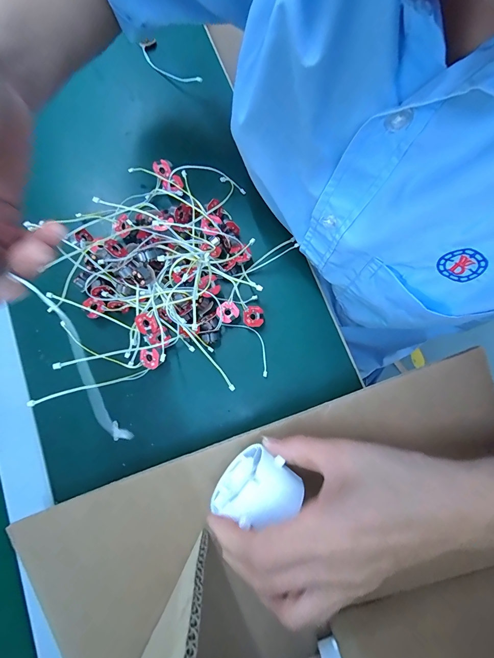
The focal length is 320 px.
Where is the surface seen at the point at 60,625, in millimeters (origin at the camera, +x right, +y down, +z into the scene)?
(-131, 209, 222)

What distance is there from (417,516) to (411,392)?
0.307 ft

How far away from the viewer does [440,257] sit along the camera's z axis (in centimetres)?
18.2

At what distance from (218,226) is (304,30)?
0.568 feet

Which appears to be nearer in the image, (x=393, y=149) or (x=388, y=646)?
(x=393, y=149)

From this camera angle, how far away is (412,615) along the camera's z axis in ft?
0.680

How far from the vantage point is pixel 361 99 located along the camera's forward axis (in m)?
0.155

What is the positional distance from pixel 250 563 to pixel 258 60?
0.891 feet

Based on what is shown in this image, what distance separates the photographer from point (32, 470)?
0.285 meters

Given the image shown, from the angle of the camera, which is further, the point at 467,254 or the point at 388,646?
the point at 388,646

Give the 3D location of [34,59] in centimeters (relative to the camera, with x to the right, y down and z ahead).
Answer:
(-11.9, -15.1, 17.7)

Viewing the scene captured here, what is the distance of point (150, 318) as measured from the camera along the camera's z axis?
0.286m

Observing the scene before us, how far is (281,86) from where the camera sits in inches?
6.88

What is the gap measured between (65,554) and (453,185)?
33.1 cm

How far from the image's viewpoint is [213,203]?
0.314m

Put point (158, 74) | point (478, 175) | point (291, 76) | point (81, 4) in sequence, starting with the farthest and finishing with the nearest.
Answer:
point (158, 74), point (81, 4), point (291, 76), point (478, 175)

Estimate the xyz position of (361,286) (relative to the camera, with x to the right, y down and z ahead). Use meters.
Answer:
(0.090, -0.033, 0.248)

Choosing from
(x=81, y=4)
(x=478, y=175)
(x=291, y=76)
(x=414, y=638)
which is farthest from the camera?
(x=81, y=4)

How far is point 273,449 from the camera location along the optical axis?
200mm

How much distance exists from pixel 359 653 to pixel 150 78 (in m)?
0.543

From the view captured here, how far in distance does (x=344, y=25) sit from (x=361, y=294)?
0.166 metres

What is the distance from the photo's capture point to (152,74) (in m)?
0.357

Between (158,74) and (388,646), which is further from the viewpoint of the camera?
(158,74)
